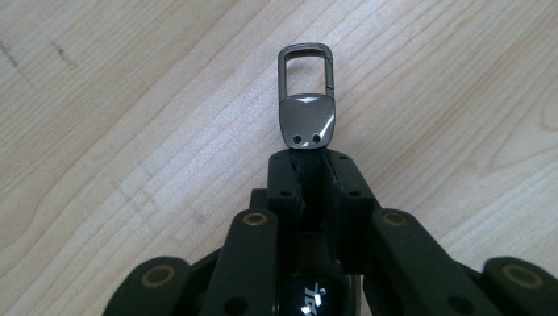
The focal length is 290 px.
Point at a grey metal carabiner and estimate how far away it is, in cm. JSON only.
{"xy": [307, 108], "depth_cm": 9.2}
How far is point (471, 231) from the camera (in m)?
0.13
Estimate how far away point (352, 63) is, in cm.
12.6
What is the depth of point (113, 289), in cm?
13.7
